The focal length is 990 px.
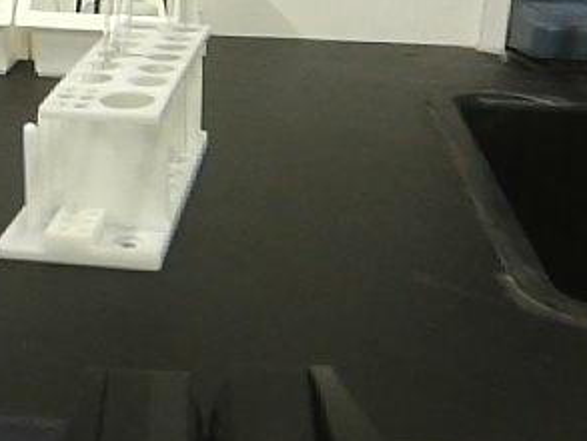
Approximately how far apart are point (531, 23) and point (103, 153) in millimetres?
612

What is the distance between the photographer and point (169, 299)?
0.545 metres

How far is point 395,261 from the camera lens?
609 millimetres

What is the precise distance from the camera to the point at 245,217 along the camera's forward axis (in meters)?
0.653

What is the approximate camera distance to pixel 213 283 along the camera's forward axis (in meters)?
0.566

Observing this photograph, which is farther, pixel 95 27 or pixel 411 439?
pixel 95 27

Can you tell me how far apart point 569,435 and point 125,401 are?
38.4cm

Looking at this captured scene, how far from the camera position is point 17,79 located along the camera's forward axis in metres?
0.911

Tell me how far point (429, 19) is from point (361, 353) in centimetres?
69.4

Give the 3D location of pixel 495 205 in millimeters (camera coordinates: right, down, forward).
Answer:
(138, -11, 698)

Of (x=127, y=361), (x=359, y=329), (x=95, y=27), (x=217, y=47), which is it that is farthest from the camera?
(x=217, y=47)

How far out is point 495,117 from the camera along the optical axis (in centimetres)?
94.3

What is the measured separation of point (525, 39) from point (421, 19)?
12.9 cm

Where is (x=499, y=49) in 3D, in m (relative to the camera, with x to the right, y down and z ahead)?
(0.227, -0.190, 1.118)

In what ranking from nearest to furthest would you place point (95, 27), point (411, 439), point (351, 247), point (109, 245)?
point (411, 439) < point (109, 245) < point (351, 247) < point (95, 27)

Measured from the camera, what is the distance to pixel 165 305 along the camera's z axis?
0.538m

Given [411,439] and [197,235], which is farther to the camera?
[197,235]

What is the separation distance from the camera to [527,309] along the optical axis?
562 millimetres

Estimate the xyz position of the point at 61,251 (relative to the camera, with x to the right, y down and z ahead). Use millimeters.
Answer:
(-135, 19, 572)

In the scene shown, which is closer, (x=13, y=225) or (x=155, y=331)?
(x=155, y=331)

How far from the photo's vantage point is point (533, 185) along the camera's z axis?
0.968 m

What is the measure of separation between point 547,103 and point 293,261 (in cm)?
43.7

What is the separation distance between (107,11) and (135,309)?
51.9cm
